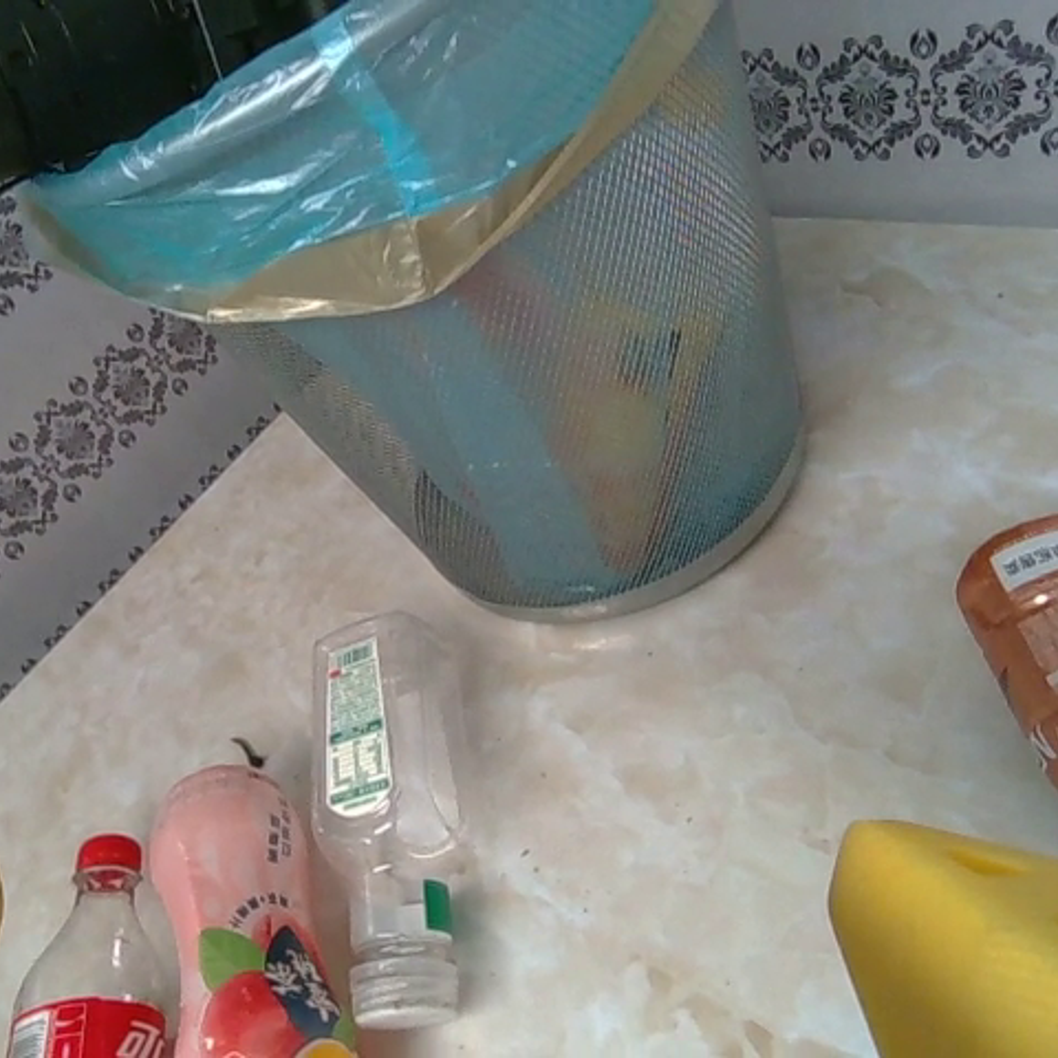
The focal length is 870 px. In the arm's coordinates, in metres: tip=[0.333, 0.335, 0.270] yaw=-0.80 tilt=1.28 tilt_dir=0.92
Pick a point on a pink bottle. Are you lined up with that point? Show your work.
Pink bottle: pixel (230, 869)
Going straight down, the gripper lands: below the picture
Error right in the picture ≈ -0.176 m
Error up in the picture ≈ 0.115 m
Picture right, in the arm's axes = (cos(yaw), sin(yaw)) = (cos(-0.80), sin(-0.80)) = (0.697, -0.717)
Picture up, in the arm's axes = (-sin(yaw), cos(yaw)) = (0.717, 0.697)
Move = error right * picture right + error up * picture up = -0.176 * (0.697, -0.717) + 0.115 * (0.717, 0.697) = (-0.040, 0.206) m
Goal = tip + move = (0.333, 0.335) + (-0.040, 0.206) = (0.293, 0.541) m
Distance to move = sqrt((-0.040)^2 + 0.206^2) = 0.210 m
Lined up (within 0.02 m)? 0.210 >= 0.02, so no
